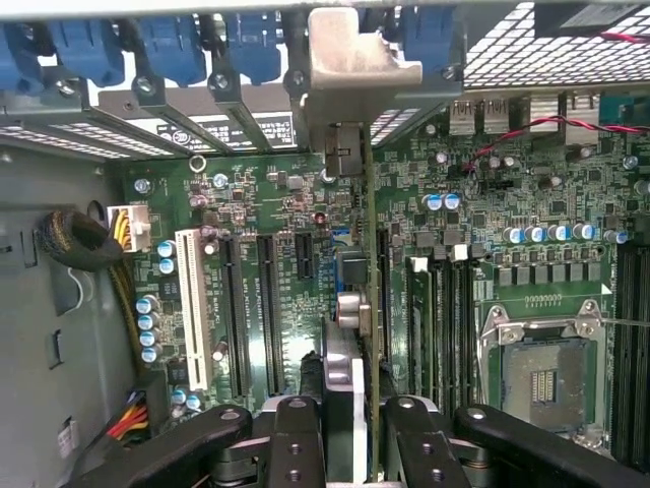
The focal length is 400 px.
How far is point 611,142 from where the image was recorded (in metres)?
0.222

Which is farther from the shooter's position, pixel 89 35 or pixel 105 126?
pixel 105 126

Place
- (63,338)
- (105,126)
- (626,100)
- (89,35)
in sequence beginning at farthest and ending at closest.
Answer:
1. (626,100)
2. (63,338)
3. (105,126)
4. (89,35)

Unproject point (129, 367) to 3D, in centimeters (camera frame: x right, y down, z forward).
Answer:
(-10.8, 6.6, 22.1)

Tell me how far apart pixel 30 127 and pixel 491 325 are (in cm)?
23.0

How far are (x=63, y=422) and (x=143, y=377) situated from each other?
0.052 meters

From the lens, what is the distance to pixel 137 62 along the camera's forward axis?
103 millimetres

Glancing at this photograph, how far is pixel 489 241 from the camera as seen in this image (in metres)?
0.225

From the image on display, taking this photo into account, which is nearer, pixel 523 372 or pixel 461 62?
pixel 461 62

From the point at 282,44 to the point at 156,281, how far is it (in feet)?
0.523

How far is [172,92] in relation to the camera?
10.8cm

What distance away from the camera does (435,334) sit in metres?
0.227

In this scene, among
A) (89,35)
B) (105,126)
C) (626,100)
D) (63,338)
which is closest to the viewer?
(89,35)

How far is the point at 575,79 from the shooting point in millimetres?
174

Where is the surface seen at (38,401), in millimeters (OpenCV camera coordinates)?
(-110, 58, 151)

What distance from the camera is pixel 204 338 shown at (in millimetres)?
216

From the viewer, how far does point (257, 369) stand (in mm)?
226

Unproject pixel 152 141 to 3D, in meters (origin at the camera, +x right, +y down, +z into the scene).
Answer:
(-0.070, -0.044, 0.163)

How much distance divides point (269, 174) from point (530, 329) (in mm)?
173

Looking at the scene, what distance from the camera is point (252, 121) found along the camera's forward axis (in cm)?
13.7

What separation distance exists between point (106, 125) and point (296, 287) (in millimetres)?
126

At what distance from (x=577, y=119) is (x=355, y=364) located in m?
0.164

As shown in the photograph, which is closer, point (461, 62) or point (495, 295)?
point (461, 62)
